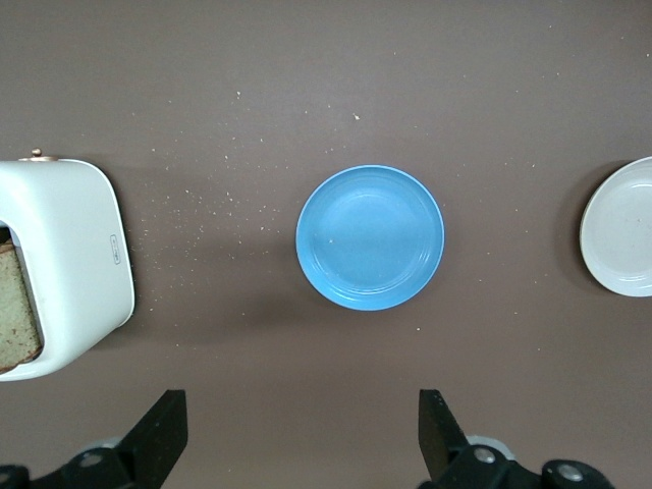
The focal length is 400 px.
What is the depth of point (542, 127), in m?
0.526
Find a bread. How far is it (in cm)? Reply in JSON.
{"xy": [21, 345], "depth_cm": 37.5}
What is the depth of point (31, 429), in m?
0.592
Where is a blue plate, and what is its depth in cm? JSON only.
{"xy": [370, 228], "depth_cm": 54.0}
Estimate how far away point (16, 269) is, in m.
0.378
